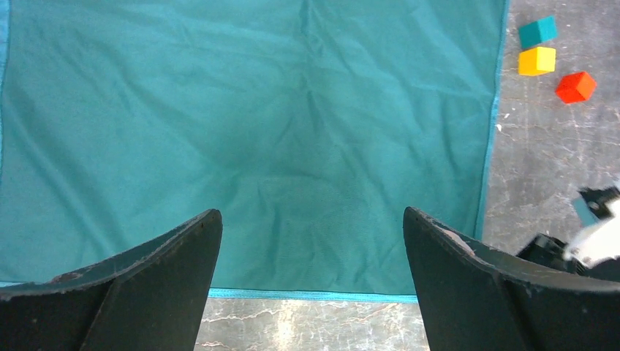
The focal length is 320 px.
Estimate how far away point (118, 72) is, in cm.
25.8
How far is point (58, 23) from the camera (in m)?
0.244
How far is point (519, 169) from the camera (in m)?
0.385
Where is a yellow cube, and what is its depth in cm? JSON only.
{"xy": [537, 58], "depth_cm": 35.3}
